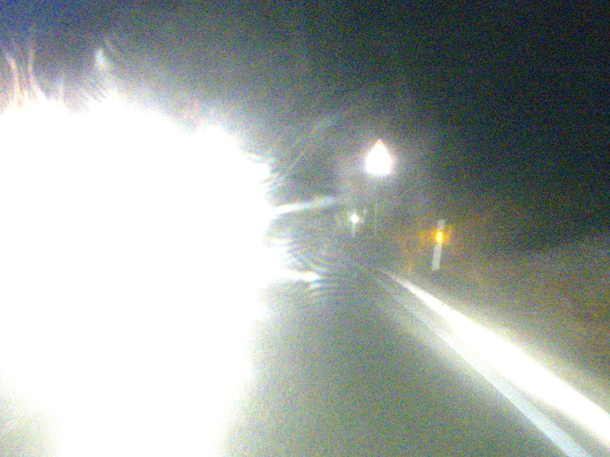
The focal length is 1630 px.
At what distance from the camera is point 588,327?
1697 cm

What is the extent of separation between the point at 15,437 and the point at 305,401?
9.11ft

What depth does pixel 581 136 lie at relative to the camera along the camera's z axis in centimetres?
5096

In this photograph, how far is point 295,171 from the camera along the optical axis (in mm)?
53218

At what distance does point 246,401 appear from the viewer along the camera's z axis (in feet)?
40.6

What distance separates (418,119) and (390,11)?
362 cm

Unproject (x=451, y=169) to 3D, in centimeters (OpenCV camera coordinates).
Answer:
(575, -230, 6382)

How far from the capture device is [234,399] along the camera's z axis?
12746 millimetres

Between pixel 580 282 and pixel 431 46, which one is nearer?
pixel 580 282

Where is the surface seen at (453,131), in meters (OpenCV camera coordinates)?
(4.82, -3.13, 53.07)

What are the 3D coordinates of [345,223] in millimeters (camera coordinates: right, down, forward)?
(1324, -157, 53064)

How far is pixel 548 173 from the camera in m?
52.8

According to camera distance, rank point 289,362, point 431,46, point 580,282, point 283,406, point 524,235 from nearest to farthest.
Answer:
point 283,406
point 289,362
point 580,282
point 524,235
point 431,46

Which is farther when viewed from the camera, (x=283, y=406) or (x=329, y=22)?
(x=329, y=22)

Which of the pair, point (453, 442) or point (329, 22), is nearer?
point (453, 442)

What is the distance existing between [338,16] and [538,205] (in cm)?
883

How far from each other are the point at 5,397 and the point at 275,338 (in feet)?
19.3

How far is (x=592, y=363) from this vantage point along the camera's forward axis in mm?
14276

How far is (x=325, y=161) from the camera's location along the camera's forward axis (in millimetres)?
53136

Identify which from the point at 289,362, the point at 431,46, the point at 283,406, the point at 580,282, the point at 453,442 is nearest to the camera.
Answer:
the point at 453,442

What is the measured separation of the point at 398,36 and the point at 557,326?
35987mm

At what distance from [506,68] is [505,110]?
1369 mm

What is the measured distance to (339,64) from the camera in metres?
53.1
